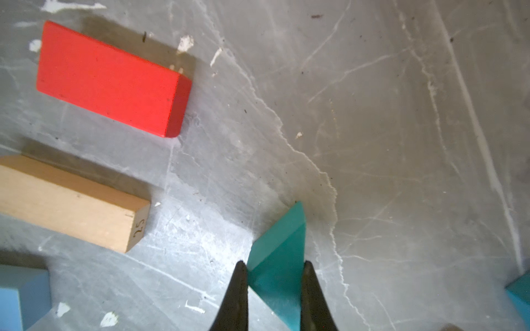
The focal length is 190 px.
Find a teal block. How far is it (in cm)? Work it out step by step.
Location: (275, 264)
Edge pixels: (247, 263), (303, 266)
Size in the image = √((303 − 247)² + (266 − 263)²) = 56 px
Real size ≈ 2.7 cm
Distance = focal length × real size / size in the image = 190 × 2.7 / 56 = 9.2 cm
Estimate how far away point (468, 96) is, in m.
0.106
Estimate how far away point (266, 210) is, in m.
0.113
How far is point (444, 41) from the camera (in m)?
0.100
